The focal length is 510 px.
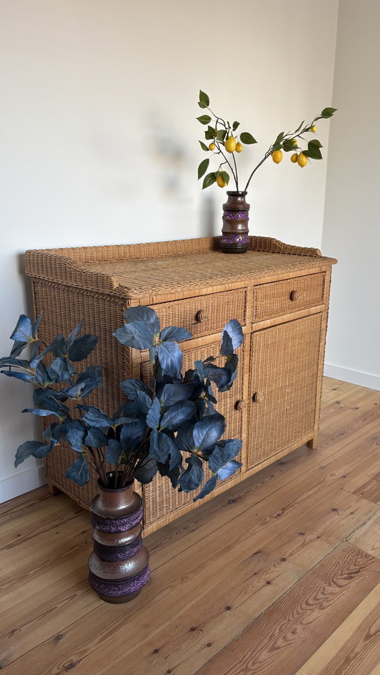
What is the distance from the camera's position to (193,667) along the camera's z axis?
3.83 feet

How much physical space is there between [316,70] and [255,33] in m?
0.53

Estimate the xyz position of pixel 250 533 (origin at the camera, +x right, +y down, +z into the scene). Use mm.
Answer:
(192, 623, 1630)

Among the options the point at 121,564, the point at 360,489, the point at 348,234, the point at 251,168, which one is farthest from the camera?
the point at 348,234

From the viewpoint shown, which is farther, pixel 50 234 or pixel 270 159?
pixel 270 159

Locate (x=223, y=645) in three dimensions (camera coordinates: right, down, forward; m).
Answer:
(0.08, 0.73, 1.22)

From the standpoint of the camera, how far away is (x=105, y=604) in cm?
134

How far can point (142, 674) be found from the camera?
115 centimetres

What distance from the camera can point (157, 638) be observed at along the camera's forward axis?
1.24 metres

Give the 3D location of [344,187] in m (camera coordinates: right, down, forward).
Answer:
(0.84, -0.82, 2.80)

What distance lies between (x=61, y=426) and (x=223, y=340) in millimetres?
450

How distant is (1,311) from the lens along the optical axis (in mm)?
1626

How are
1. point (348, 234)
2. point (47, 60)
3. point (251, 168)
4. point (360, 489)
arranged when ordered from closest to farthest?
1. point (47, 60)
2. point (360, 489)
3. point (251, 168)
4. point (348, 234)

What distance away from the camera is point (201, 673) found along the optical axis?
1.15 m

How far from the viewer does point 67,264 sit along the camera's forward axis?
1457 mm

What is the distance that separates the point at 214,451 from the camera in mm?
1196

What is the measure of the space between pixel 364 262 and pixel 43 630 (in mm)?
2307

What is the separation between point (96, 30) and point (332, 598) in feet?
6.08

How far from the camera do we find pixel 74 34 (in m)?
1.61

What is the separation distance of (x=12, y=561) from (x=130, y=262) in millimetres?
1035

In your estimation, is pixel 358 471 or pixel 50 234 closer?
pixel 50 234

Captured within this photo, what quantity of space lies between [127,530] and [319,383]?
1094 millimetres

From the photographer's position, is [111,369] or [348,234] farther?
[348,234]
